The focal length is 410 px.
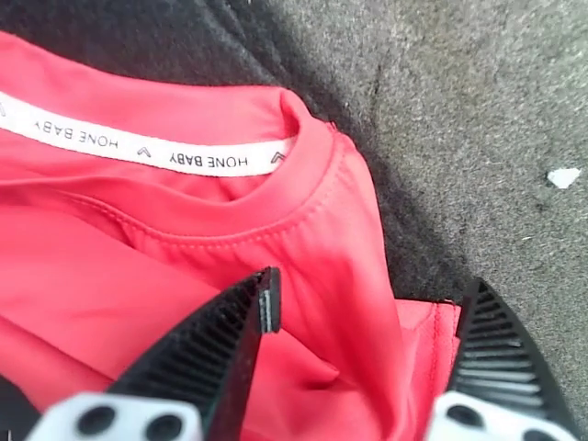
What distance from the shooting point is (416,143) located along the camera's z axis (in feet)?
0.48

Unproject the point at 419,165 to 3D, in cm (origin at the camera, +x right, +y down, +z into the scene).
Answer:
(4.2, -2.0, 15.0)

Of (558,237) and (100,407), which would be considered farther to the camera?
(558,237)

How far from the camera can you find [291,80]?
14.2 centimetres

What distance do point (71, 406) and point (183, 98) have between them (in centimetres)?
9.6

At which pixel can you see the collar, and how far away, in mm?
(312, 192), 130 mm

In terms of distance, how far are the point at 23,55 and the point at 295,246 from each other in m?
0.11

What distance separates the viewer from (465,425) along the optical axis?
0.232 ft

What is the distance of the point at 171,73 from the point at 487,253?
5.28 inches

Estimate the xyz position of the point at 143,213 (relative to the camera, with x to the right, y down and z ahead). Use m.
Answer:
(-0.055, -0.003, 0.143)

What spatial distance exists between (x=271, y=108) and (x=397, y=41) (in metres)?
0.05

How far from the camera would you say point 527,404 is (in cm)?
7.7

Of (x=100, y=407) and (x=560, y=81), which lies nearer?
(x=100, y=407)

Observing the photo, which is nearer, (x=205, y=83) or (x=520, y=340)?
(x=520, y=340)

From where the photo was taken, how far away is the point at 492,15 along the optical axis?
0.435 ft

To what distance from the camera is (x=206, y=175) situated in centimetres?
14.1

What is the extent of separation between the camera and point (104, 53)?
5.53 inches

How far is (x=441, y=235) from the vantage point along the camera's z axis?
0.524 feet
